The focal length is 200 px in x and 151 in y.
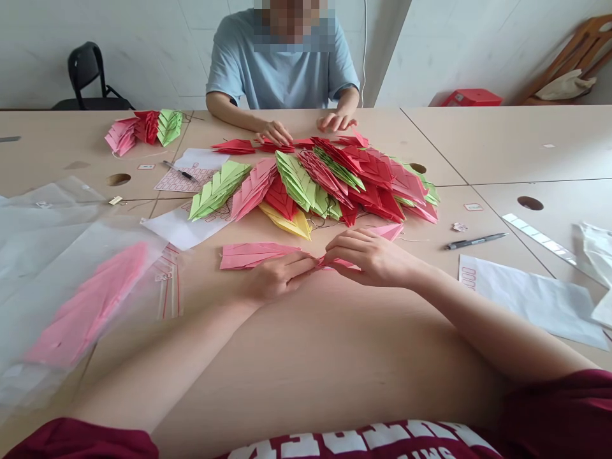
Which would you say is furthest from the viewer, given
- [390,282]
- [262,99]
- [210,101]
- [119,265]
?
[262,99]

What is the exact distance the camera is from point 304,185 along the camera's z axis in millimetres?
377

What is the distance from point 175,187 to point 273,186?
22.6cm

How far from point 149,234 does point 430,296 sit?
456mm

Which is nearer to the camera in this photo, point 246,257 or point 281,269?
point 281,269

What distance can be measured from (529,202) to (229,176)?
0.687 meters

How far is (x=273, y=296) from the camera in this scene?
0.873 feet

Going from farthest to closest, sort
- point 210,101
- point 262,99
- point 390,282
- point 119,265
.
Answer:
1. point 262,99
2. point 210,101
3. point 119,265
4. point 390,282

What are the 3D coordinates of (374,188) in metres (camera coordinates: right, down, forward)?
(0.127, -0.101, 0.371)

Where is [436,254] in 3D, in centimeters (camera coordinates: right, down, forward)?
(23.8, 6.1, 36.4)

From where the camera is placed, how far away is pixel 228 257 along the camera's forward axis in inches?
13.45

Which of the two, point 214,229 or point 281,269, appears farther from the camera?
point 214,229

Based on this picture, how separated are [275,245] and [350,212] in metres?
0.171

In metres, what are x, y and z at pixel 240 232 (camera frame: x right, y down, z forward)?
(-0.123, 0.007, 0.381)

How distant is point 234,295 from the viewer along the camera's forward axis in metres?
0.271

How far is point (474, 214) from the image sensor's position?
431 mm

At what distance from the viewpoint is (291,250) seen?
34.1 centimetres

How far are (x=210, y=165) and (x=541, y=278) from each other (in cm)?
73.7

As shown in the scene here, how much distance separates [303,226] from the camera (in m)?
0.369

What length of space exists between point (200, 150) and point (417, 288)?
0.619m

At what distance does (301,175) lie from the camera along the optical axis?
40.4 centimetres

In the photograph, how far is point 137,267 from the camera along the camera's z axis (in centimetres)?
32.0

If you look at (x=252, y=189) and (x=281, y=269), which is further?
(x=252, y=189)
